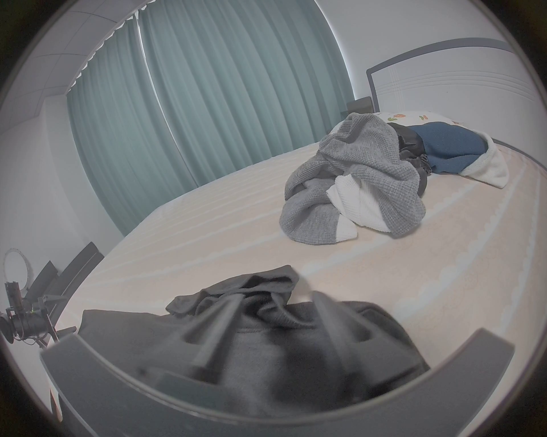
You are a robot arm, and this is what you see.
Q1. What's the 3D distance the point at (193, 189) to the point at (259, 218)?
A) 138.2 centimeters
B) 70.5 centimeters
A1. A)

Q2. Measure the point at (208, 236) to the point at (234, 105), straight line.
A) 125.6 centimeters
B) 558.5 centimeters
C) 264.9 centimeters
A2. A)

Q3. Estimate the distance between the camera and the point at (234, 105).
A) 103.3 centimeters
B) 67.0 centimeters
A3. A)

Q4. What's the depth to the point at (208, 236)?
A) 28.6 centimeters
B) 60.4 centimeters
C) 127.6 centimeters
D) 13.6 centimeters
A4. A)

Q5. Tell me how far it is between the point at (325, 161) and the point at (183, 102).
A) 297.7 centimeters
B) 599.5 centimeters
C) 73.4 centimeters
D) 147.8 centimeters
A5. D)

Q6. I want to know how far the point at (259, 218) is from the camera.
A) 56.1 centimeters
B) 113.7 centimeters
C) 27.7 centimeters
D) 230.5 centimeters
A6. C)

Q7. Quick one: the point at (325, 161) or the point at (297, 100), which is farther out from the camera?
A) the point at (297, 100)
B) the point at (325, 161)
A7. A)

